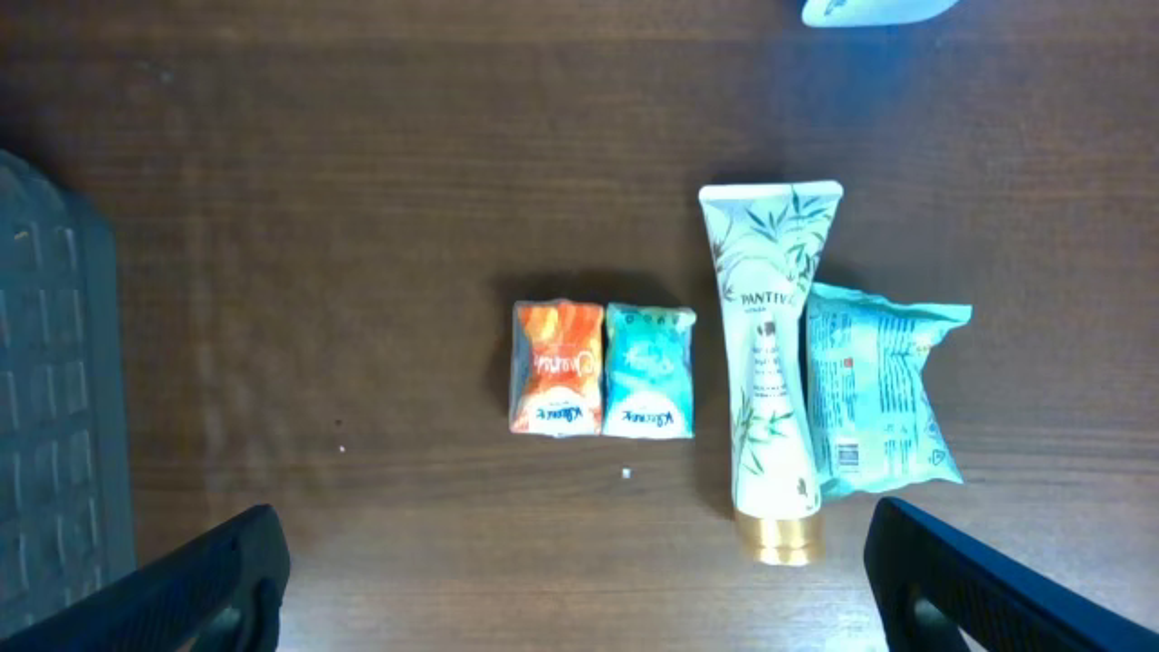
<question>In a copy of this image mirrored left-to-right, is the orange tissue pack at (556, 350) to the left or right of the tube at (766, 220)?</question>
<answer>Right.</answer>
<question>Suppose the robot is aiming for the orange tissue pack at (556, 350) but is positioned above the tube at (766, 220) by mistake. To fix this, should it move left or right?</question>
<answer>Left.</answer>
